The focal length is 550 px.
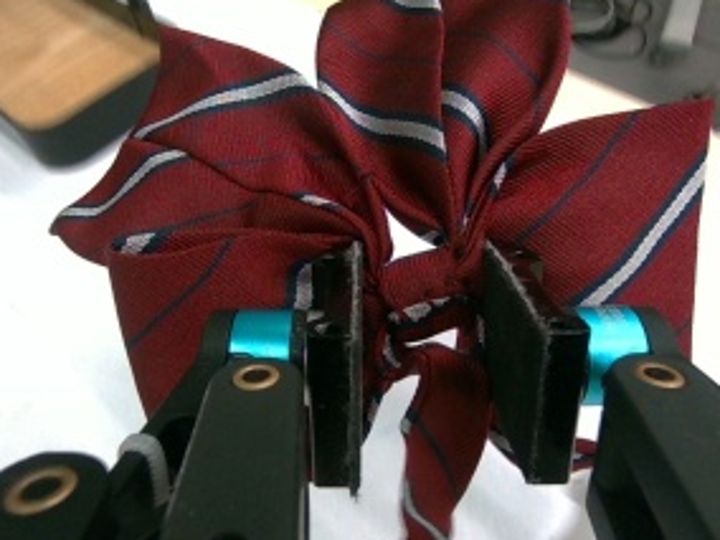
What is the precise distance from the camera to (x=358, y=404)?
79 millimetres

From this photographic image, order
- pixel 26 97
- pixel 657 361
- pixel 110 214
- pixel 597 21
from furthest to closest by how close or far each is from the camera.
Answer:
1. pixel 597 21
2. pixel 26 97
3. pixel 110 214
4. pixel 657 361

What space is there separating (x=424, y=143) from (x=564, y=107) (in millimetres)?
255

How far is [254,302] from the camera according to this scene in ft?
0.339

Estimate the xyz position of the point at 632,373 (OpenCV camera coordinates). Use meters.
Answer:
(0.035, 0.013, 0.070)

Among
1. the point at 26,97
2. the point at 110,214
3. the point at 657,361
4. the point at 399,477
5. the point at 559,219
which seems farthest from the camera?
the point at 26,97

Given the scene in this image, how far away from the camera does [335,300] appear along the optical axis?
0.085 metres

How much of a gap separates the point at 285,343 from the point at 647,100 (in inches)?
55.08

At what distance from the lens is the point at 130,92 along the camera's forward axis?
0.916ft

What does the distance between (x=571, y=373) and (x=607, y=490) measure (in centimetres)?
1.8

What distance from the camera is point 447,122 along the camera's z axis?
0.357 ft

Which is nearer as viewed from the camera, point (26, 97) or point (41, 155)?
point (41, 155)

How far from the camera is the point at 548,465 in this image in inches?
3.18

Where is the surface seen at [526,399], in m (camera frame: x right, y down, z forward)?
(0.025, 0.019, 0.082)

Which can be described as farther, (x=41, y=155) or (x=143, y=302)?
(x=41, y=155)

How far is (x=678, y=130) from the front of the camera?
0.097 meters

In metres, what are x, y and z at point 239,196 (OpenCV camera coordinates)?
(-0.025, -0.015, 0.114)

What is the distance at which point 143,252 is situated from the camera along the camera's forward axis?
111 millimetres

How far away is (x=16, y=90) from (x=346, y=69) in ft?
0.910

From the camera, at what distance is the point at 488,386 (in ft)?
0.327

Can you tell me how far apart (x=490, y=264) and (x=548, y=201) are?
0.057ft

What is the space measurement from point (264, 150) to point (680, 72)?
1482 millimetres

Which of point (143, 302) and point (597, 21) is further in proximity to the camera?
point (597, 21)
